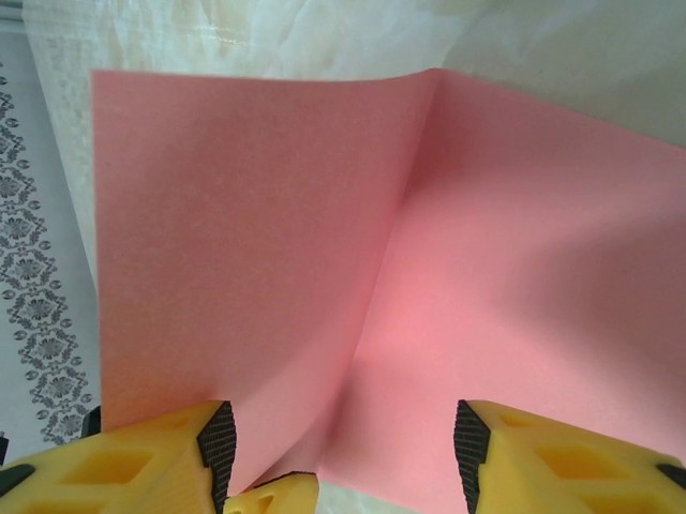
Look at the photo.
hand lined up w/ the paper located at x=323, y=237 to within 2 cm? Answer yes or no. no
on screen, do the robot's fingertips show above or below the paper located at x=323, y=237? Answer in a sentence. In the picture, the robot's fingertips are below the paper located at x=323, y=237.
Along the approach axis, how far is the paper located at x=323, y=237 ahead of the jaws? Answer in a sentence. In the pointing direction, the distance still to close between the jaws and the paper located at x=323, y=237 is 28 mm.
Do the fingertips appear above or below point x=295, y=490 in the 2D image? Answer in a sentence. In the 2D image, the fingertips are above point x=295, y=490.
